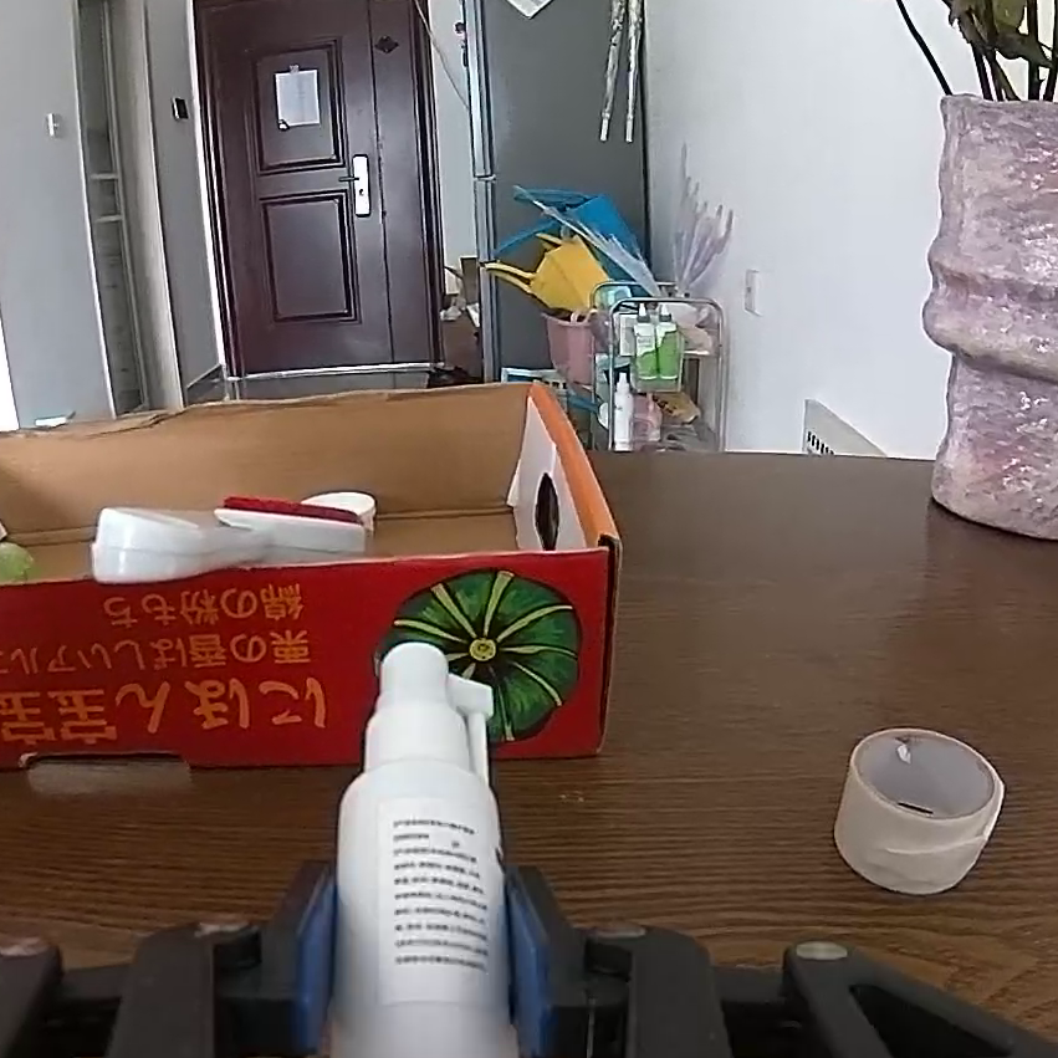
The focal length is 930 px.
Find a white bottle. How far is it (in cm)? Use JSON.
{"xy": [422, 1036], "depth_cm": 10.8}
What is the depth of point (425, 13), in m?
3.715
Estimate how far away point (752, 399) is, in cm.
169.3
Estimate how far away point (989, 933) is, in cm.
20.3
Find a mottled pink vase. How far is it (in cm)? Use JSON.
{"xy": [1037, 261], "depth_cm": 35.8}
